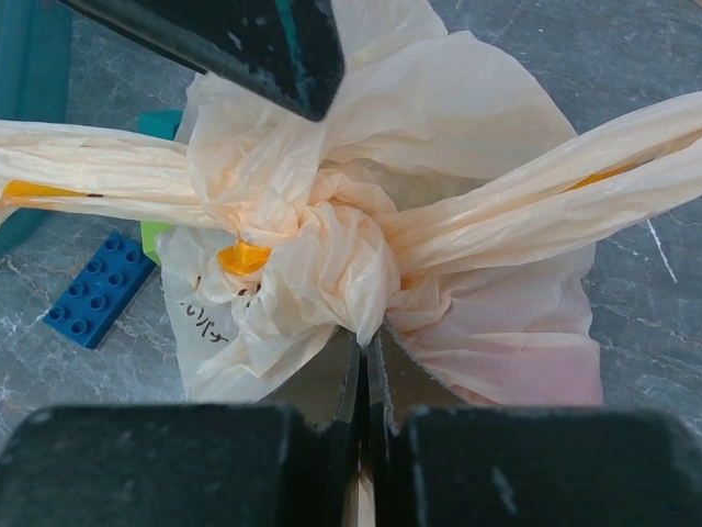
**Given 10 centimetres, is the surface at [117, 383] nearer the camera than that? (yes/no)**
no

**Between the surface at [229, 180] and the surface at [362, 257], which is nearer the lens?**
surface at [362, 257]

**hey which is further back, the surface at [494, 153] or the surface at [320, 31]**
surface at [494, 153]

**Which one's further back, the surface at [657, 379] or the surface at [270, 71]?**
surface at [657, 379]

